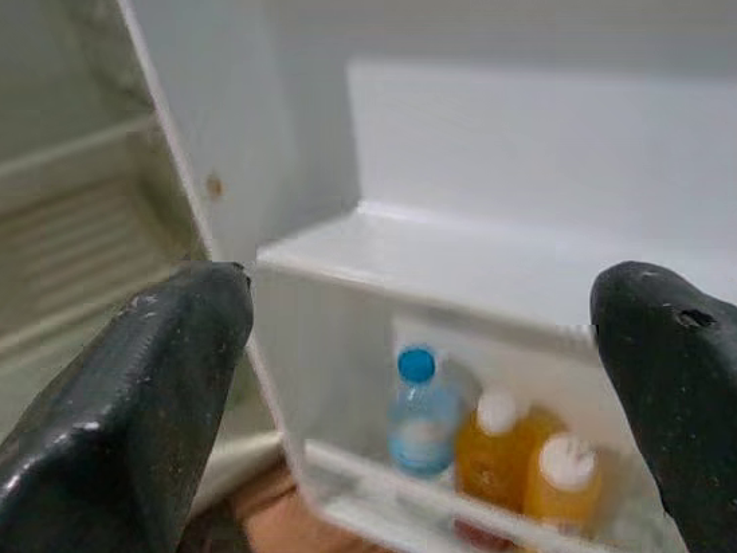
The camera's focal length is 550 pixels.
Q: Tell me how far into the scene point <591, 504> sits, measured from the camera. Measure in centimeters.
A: Its depth is about 38.8 centimeters.
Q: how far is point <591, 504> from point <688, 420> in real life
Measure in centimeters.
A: My estimate is 36.6 centimeters.
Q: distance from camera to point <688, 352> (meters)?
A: Point <688, 352> sits about 0.072 meters away.
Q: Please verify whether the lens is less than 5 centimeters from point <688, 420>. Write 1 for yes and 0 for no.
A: 0
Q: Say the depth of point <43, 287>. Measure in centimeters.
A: Point <43, 287> sits about 51.6 centimeters away.
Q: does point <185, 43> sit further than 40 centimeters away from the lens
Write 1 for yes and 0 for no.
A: 0
